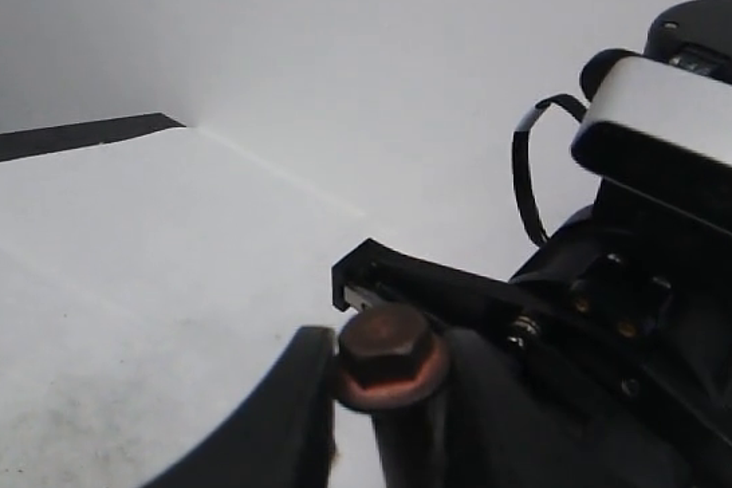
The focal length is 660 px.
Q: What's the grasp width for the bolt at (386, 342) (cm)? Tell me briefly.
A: A gripper closing on the bolt at (386, 342) needs an opening of about 1.4 cm.
